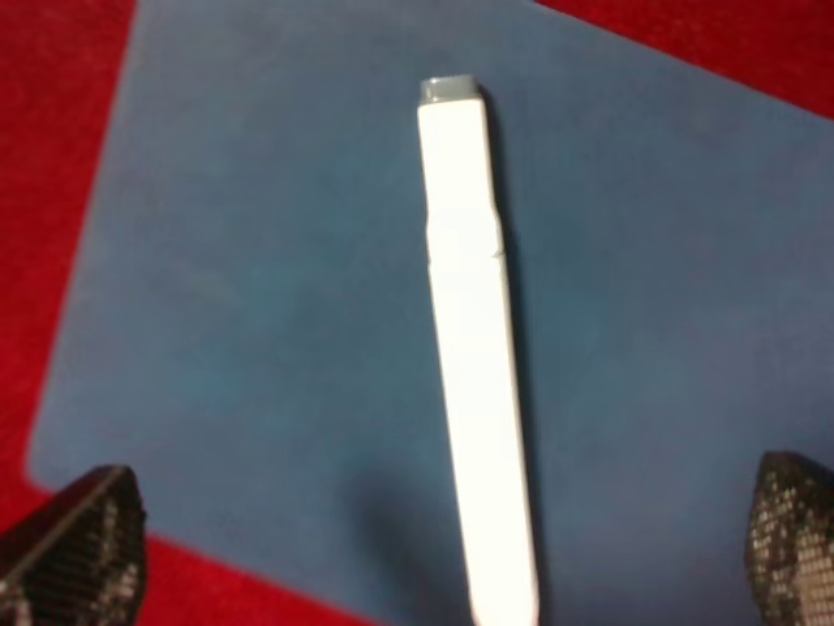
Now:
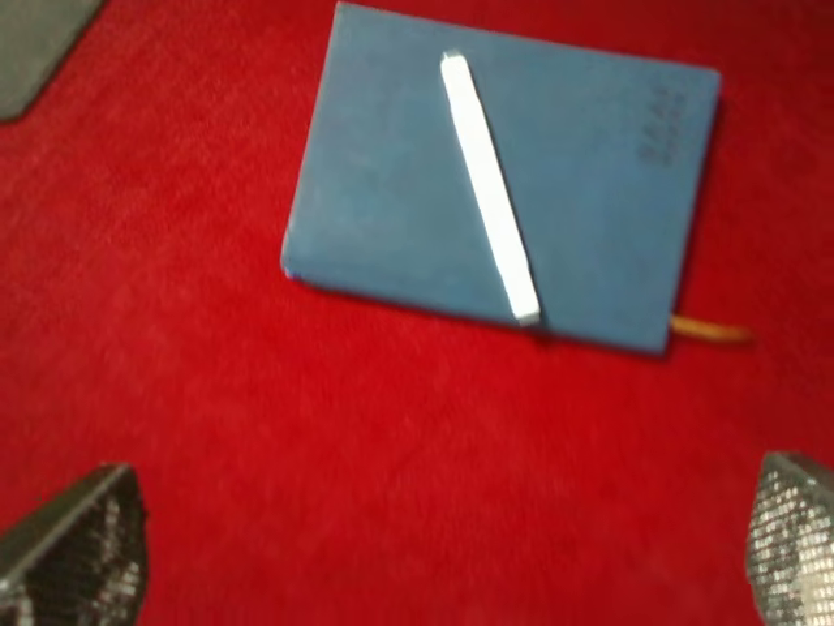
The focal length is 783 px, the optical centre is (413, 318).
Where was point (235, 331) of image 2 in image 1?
out of view
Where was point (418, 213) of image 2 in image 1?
[321, 428]
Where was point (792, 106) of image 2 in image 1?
out of view
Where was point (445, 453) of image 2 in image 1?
out of view
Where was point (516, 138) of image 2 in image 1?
[574, 306]
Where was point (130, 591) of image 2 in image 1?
on the gripper
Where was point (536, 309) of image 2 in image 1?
out of view
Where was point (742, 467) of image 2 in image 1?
out of view
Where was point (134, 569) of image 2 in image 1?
on the gripper
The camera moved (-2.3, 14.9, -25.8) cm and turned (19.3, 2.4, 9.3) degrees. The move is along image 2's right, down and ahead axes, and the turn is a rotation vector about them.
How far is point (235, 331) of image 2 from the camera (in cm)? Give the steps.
Match in image 1: out of view, so can't triangulate
Estimated depth ≈ 44.5 cm
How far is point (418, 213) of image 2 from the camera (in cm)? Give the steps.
Match in image 1: (321, 428)
Lens distortion: small
Corrected for the turn = (321, 428) rotated by (-19.3, -2.4, -9.3) degrees = (319, 741)
Parallax in y = 741 - 213 = 528 px
Pixels from centre = 741 - 318 = 423 px
Depth = (focal length * move down - pixels from centre * move ahead) / parallax = (783 * 14.9 - 423 * (-25.8)) / 528 = (11666.7 - (-10913.4)) / 528 = 22580.1 / 528 = 42.8 cm
